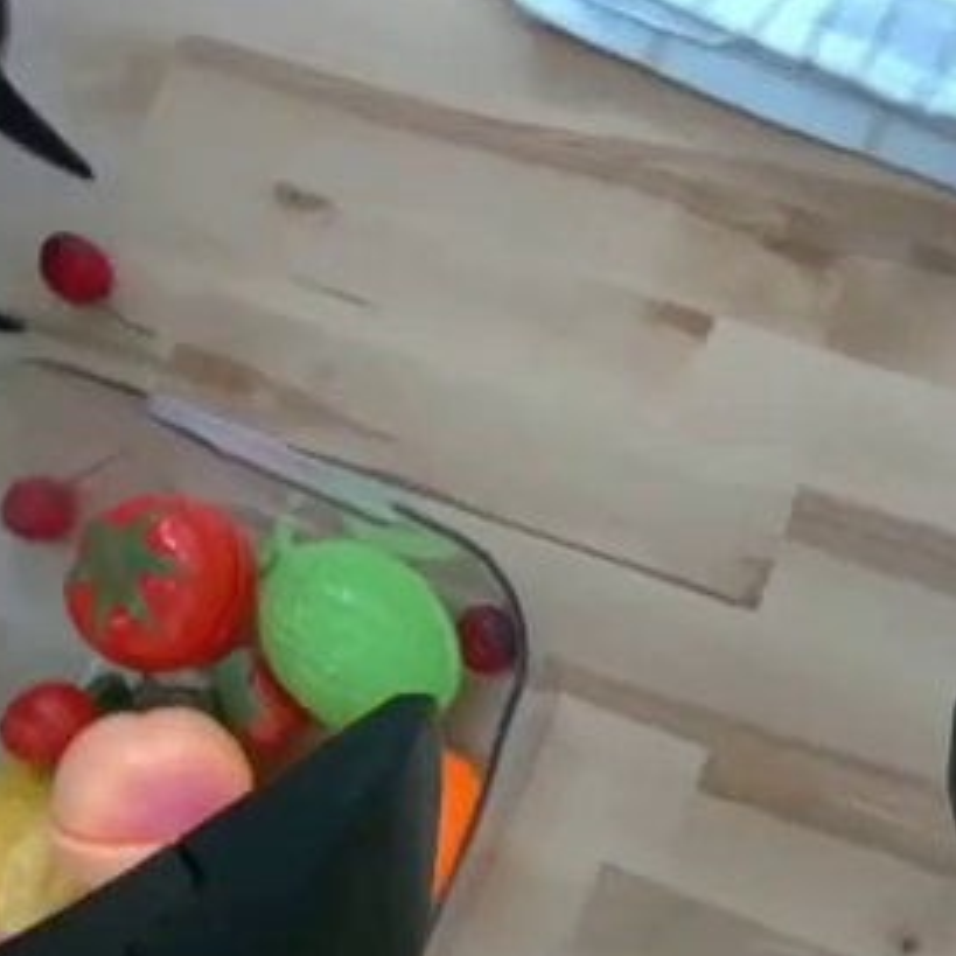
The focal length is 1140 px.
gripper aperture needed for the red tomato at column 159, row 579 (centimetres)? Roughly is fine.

approx. 5cm

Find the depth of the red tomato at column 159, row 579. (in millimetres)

approx. 326mm

